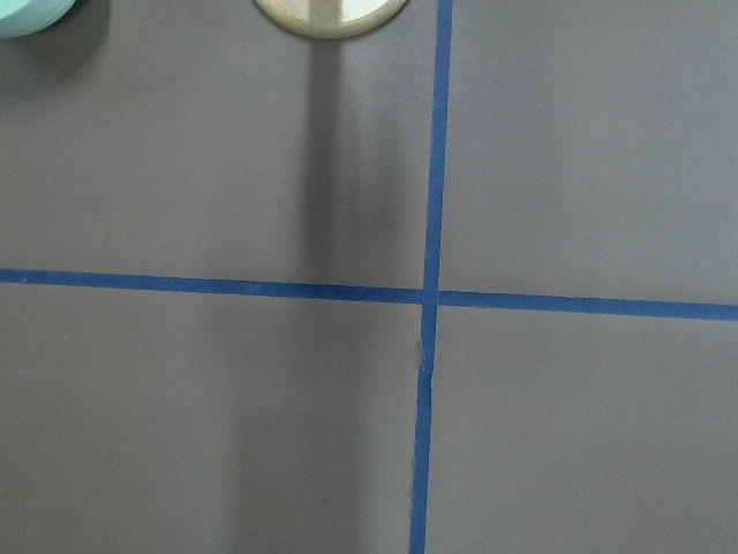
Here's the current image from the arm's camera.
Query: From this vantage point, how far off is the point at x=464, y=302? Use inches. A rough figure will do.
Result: about 14 inches
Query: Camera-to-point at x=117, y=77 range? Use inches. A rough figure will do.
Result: about 15 inches
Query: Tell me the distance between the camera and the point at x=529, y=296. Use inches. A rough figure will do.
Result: about 14 inches
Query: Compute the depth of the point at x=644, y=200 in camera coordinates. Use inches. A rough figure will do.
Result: about 14 inches
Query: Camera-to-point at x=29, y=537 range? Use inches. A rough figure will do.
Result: about 15 inches
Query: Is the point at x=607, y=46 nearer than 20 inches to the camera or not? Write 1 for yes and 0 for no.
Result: 1
